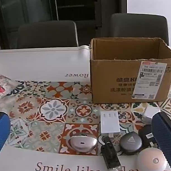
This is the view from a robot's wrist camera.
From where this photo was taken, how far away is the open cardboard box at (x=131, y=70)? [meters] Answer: The camera is 0.426 m from the open cardboard box at (x=131, y=70).
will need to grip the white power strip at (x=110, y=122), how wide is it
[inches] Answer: About 2.0 in, judging by the image.
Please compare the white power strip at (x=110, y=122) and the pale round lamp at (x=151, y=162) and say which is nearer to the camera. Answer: The closer one is the pale round lamp.
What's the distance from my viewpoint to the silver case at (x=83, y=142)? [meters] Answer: Estimated at 0.364 m.
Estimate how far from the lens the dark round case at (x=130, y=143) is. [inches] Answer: Maybe 13.7 in.
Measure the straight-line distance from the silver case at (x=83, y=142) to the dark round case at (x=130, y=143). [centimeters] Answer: It comes to 10.7 cm.
